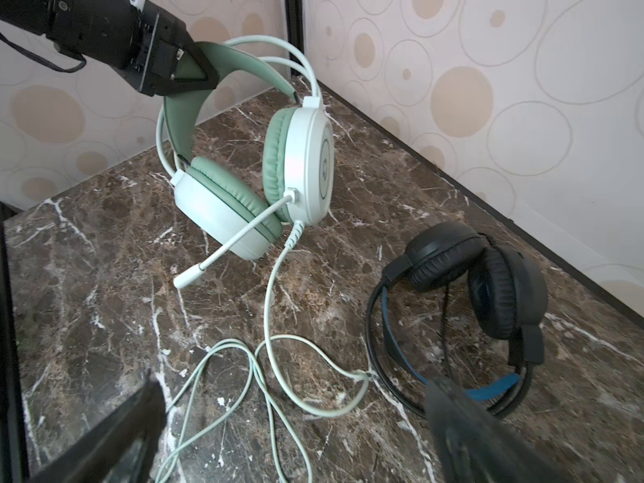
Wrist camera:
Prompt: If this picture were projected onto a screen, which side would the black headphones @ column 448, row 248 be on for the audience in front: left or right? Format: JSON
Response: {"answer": "right"}

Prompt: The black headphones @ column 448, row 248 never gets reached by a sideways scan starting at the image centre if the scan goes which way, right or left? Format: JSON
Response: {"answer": "left"}

